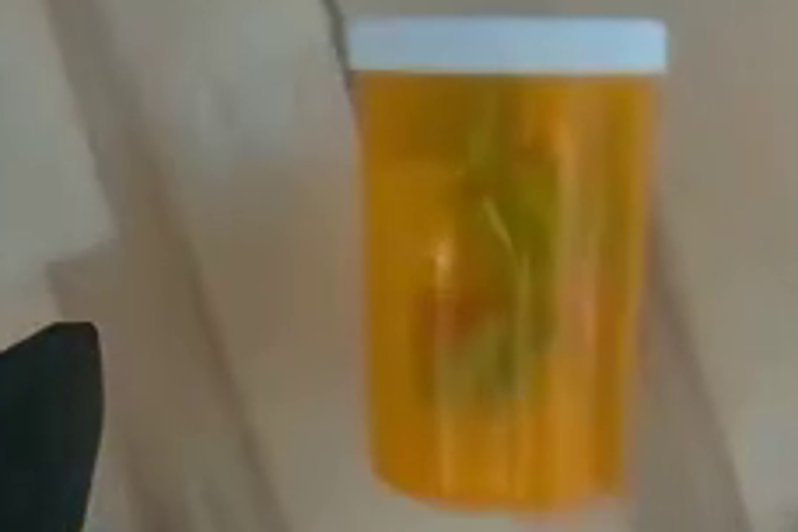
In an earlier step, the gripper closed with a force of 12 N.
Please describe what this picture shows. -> The picture shows a translucent orange bottle with a white lid and something greenish inside, against a pale brown surface, with a dark shape at the left edge.
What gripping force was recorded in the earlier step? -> The recorded gripping force was 12 N.
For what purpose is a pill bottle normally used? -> It is normally used to store and dispense medication.
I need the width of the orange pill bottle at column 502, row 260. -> Around 1.6 inches.
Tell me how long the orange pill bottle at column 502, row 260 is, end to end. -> Around 2.8 inches.
